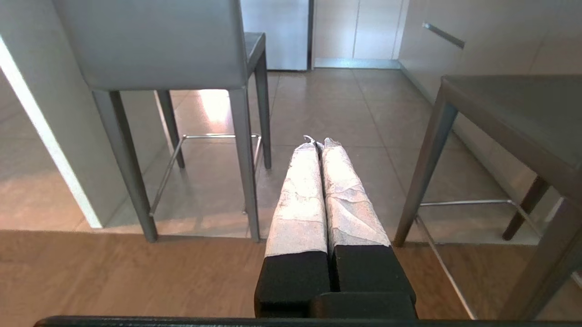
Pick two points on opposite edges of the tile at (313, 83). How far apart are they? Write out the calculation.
Actual size ≈ 59.6 cm
Edge pixels: (279, 83), (357, 84)
Size in the image = √((357 − 279)² + (84 − 83)²) = 78 px
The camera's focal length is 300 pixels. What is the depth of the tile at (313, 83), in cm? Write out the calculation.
Depth = focal length × actual size / size in the image = 300 × 59.6 / 78 = 229.2 cm
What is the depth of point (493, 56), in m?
1.20
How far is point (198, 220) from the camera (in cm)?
107.3
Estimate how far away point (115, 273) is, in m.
0.89
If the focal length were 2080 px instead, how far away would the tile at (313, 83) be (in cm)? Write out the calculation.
Depth = focal length × actual size / size in the image = 2080 × 59.6 / 78 = 1589.3 cm
